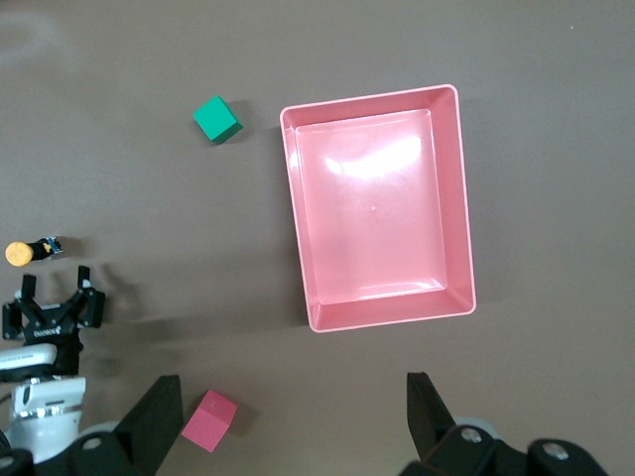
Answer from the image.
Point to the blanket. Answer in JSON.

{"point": null}

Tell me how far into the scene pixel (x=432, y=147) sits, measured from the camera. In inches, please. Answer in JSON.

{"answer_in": 24.0}

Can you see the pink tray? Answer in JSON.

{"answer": true}

